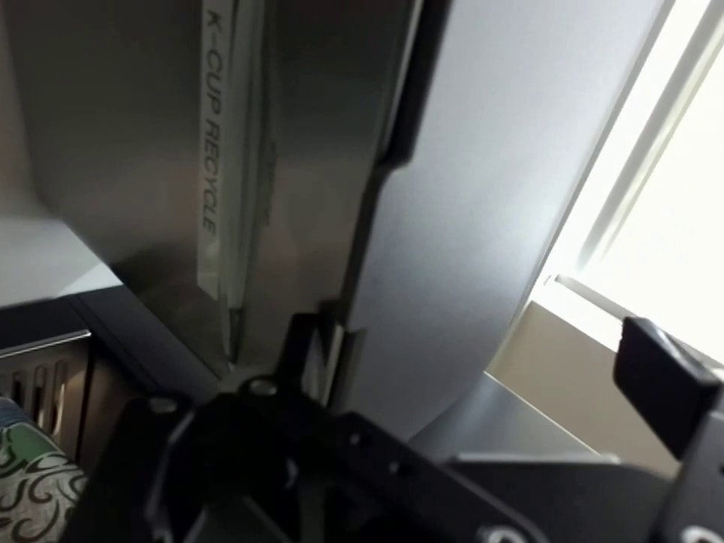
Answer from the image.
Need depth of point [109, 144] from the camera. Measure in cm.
Close to 20.9 centimetres.

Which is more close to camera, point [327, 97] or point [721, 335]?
Point [327, 97] sits closer.

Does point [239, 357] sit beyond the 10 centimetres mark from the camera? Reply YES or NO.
YES.

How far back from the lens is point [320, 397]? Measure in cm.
Depth: 15.8 centimetres.

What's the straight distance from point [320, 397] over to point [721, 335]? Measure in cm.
Roughly 74.4 centimetres in a straight line.

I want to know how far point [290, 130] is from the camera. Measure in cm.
Its depth is about 13.0 centimetres.

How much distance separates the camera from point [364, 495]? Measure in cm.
Roughly 8.1 centimetres from the viewpoint.

